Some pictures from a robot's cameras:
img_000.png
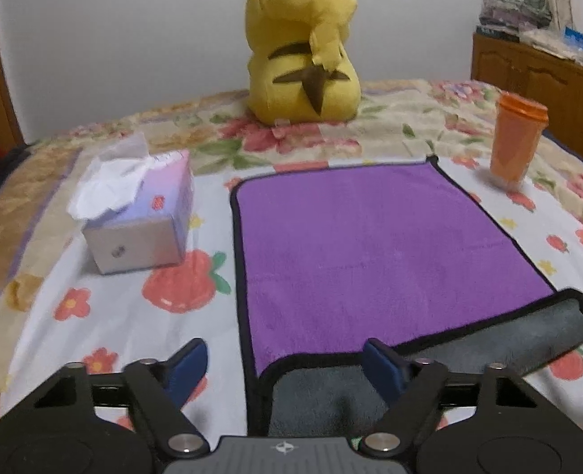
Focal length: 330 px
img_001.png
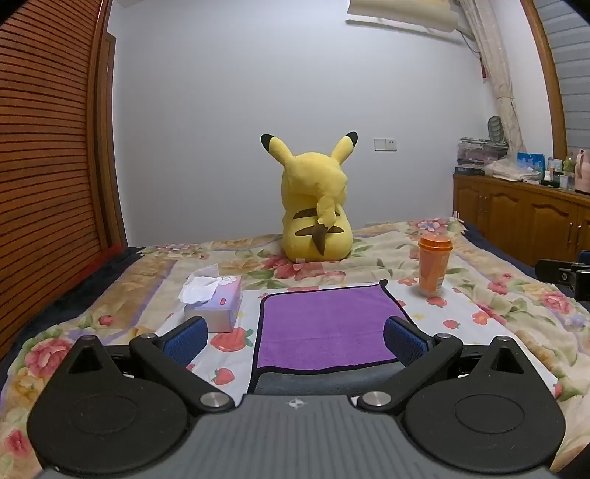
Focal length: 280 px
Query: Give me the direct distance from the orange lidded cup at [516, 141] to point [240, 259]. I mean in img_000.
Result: 0.384m.
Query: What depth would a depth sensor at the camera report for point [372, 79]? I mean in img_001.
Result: 1.584m.
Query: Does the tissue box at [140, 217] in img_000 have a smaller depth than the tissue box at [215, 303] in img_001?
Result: Yep.
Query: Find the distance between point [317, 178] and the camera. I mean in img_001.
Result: 0.788m.
